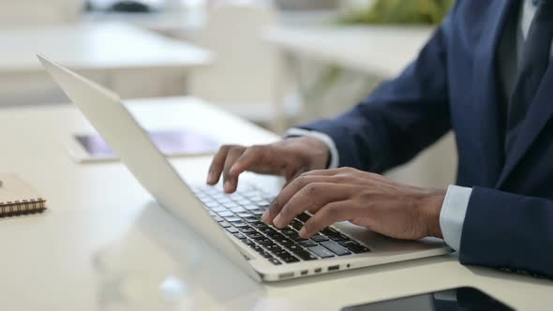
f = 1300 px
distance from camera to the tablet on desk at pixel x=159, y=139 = 168 cm
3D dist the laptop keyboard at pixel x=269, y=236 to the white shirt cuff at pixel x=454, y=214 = 17 cm
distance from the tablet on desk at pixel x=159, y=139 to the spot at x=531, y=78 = 53 cm
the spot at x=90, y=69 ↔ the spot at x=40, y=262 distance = 129 cm
